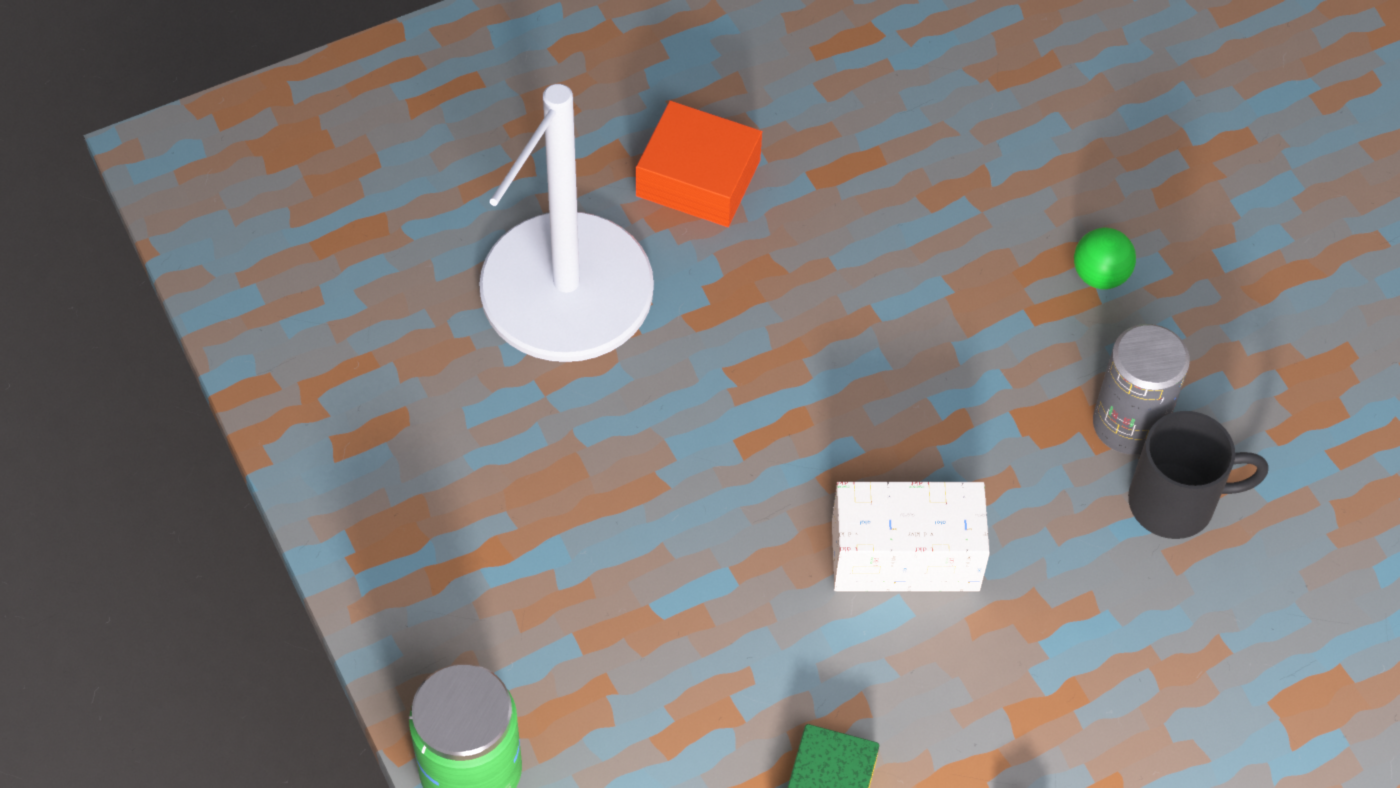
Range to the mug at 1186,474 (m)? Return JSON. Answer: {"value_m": 2.27}
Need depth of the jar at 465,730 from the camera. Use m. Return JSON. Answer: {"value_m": 2.01}
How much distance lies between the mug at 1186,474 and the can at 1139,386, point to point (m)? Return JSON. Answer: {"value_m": 0.13}
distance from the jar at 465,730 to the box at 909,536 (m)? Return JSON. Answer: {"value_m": 0.42}
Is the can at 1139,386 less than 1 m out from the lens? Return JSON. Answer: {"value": false}
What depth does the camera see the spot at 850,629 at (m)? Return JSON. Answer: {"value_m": 2.20}
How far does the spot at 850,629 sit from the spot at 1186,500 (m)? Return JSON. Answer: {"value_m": 0.31}
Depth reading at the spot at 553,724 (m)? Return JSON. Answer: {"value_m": 2.15}
